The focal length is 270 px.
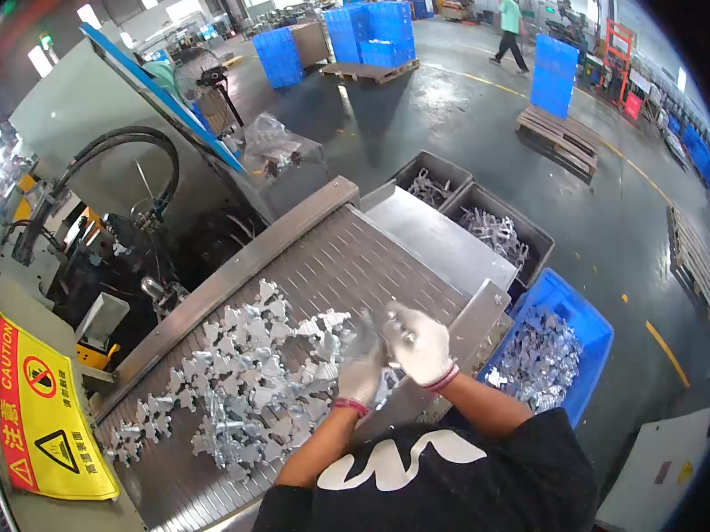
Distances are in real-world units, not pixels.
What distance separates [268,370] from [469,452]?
1.601 ft

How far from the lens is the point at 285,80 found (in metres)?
3.242

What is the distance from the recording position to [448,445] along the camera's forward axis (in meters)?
0.301

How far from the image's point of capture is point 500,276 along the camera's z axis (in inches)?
36.32

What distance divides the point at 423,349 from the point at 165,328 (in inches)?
28.68

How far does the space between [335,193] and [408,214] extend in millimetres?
395

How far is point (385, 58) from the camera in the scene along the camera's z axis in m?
3.212

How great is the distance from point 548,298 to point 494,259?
29.8 cm

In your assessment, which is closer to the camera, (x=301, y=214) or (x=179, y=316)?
(x=179, y=316)

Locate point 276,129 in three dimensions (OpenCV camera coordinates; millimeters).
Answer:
(-432, -806, 1394)

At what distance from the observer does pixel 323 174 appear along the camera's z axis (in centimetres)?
139.7

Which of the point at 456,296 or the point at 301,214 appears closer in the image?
the point at 456,296

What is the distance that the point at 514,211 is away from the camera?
115.8 centimetres

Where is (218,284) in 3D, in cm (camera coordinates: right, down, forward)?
(-40.3, 5.3, 73.2)

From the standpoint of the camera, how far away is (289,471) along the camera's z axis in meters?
0.335

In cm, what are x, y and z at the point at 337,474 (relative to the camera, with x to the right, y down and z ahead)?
(-1.5, 28.4, 29.2)

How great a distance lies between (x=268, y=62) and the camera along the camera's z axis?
120.81 inches

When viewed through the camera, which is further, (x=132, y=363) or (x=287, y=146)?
(x=287, y=146)

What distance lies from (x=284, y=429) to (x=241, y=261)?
500 mm

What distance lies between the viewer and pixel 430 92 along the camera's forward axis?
3.016 m

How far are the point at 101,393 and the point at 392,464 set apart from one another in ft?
3.260
